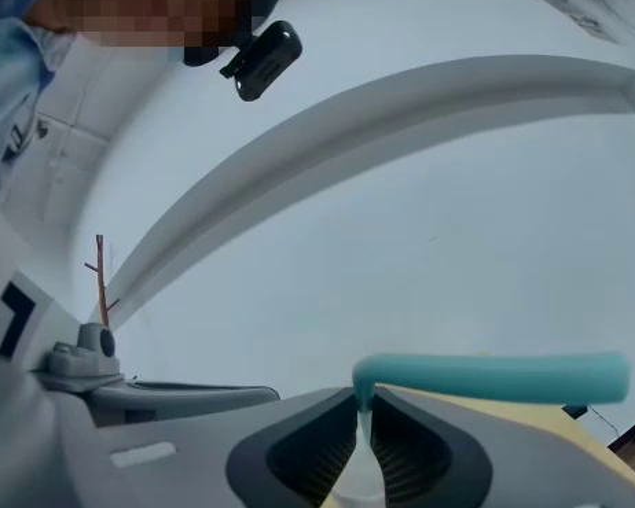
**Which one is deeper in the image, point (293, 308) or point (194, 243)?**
I think point (194, 243).

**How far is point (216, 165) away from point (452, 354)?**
0.842 m

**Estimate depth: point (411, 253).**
About 0.481 m from the camera.

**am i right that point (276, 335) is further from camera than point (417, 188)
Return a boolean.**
True

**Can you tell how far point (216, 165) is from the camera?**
That's 0.614 m.

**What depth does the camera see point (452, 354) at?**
It's about 0.390 m away.

